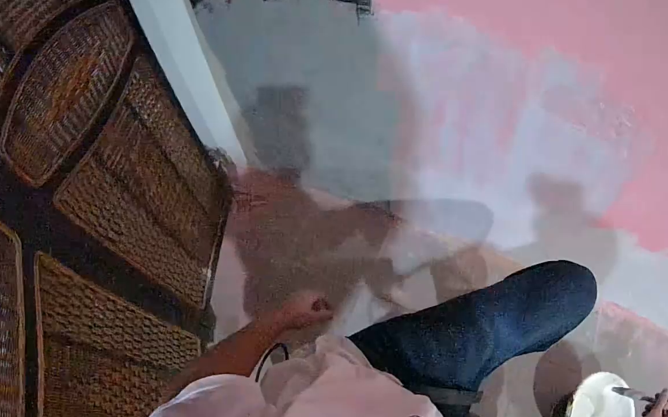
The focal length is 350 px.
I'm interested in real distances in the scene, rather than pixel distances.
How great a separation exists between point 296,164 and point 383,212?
37.2 centimetres

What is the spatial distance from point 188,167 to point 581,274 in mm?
1022

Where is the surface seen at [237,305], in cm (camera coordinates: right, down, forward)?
(-37.4, 36.0, 127.7)

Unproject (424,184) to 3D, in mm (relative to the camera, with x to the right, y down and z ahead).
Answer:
(290, -83, 1119)

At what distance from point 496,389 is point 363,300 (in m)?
0.561

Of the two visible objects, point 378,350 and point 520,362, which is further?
point 520,362

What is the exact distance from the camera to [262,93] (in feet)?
3.593

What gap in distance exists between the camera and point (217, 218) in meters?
1.226

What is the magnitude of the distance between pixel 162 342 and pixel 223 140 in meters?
0.794

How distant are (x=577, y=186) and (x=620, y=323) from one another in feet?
2.422

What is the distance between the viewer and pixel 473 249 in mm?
1202

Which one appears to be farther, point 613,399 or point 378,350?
point 613,399

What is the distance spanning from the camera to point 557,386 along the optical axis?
0.949 meters

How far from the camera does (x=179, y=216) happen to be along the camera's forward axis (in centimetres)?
94.8

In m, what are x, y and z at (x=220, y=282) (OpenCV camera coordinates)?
(-0.441, 0.273, 1.287)

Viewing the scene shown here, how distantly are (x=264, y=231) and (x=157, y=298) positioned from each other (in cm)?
57.0

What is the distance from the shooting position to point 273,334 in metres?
1.265

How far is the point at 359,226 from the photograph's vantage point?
4.246 feet

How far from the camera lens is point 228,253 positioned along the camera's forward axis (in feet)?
4.323

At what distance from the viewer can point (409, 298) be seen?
119.6 cm
